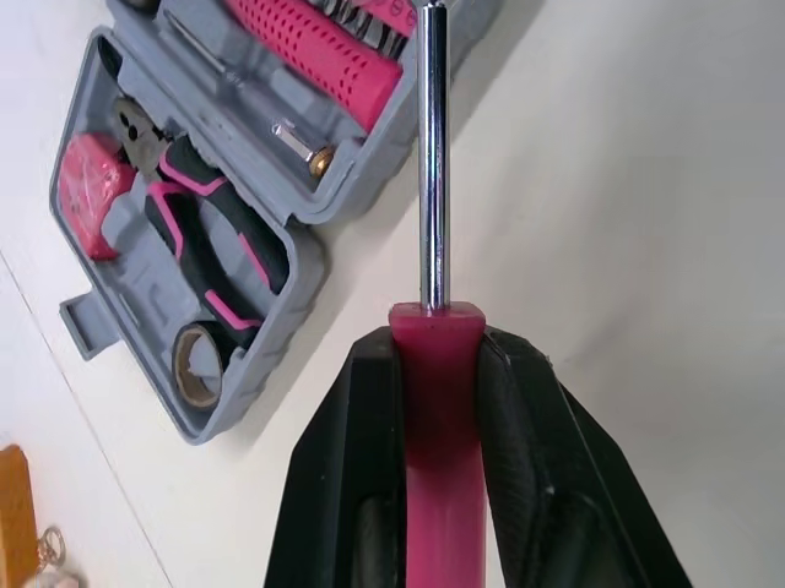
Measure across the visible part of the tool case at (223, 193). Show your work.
True span: about 18.4 cm
Edges: (167, 410), (262, 45)
Span in pixels = sqrt((262 - 167)^2 + (410 - 45)^2) = 377 px
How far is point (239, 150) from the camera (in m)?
0.20
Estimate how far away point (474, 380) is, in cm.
8.8
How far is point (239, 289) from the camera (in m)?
0.22
